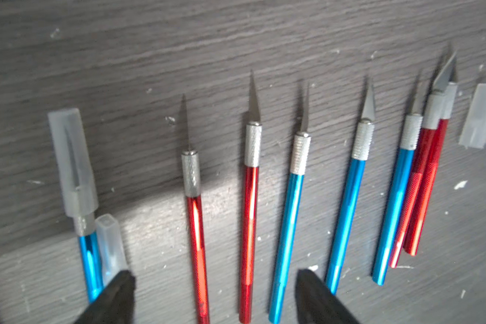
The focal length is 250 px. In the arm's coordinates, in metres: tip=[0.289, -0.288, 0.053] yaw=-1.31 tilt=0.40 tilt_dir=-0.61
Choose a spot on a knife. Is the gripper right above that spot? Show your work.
Knife: at (89, 263)
Spot straight below the gripper: (190, 240)
Gap right in the picture ≈ -0.046 m
Gap up in the picture ≈ 0.000 m
Picture right, in the arm's axes = (cos(yaw), sin(yaw)) = (cos(-1.31), sin(-1.31)) = (0.258, -0.966)
Picture up, in the arm's axes = (-sin(yaw), cos(yaw)) = (0.966, 0.258)
Move = gap right × picture right + gap up × picture up = -0.046 × (0.258, -0.966) + 0.000 × (0.966, 0.258) = (-0.012, 0.044) m
Target = tip + move = (0.289, -0.288) + (-0.012, 0.044) = (0.277, -0.244) m
Distance to move = √((-0.012)² + 0.044²) = 0.046 m
Lined up (within 0.02 m)? 0.046 ≥ 0.02, so no
